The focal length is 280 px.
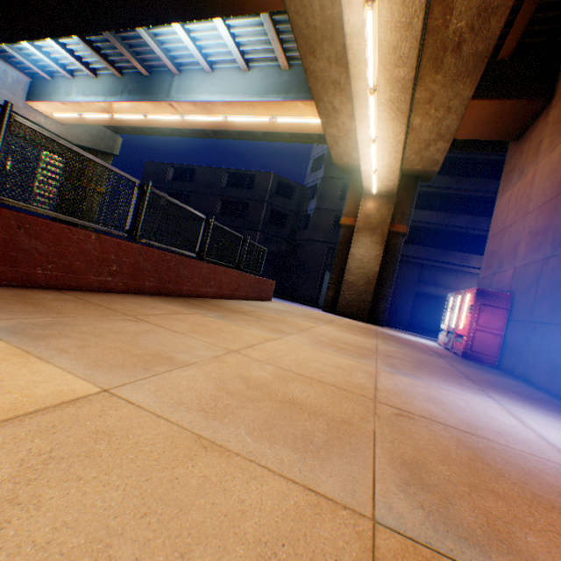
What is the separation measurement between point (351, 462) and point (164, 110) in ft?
52.8

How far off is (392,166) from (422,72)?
3807 millimetres

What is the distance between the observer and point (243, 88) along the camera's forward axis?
11.4m

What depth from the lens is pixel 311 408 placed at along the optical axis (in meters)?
2.03

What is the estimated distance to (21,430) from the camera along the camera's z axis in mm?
1129

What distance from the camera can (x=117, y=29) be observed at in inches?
358

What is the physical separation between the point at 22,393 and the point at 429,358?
659 cm

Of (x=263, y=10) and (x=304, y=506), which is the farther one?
(x=263, y=10)

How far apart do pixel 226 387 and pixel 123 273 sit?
156 inches

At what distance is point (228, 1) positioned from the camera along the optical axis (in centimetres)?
727

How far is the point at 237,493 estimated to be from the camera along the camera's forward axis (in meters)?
1.07

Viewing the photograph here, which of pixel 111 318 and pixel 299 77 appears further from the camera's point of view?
pixel 299 77

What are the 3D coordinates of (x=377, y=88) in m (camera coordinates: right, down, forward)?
(2.45, -4.84, 7.08)

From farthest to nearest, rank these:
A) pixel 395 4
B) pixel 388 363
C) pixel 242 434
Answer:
pixel 395 4 → pixel 388 363 → pixel 242 434

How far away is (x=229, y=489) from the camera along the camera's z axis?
1080 mm

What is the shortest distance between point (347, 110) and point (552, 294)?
24.6 feet

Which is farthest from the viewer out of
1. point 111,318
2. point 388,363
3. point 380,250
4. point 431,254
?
point 431,254

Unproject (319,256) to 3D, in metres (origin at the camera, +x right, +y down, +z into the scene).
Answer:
(3.58, -2.21, 25.72)

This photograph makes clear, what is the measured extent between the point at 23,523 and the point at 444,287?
2599 centimetres

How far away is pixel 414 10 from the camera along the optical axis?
5.06 meters

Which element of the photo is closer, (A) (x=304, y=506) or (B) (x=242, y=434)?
(A) (x=304, y=506)

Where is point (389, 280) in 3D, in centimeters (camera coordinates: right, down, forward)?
(521, 2, 1338)

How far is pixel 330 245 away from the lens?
2547 cm
